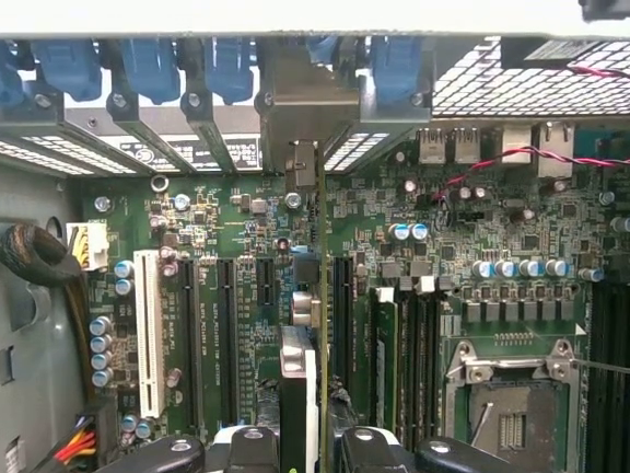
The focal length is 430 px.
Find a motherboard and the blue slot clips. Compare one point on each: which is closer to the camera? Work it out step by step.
Motherboard: at (444, 251), depth: about 23.1 cm
Blue slot clips: at (148, 67), depth: about 10.2 cm
Comparison: 10.2 < 23.1
Answer: blue slot clips
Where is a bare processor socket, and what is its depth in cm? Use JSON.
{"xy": [510, 405], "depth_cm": 23.7}
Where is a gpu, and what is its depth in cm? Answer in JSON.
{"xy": [300, 394], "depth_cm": 12.6}
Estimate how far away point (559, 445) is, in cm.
24.0
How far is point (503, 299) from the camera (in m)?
0.233
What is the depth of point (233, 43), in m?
0.101
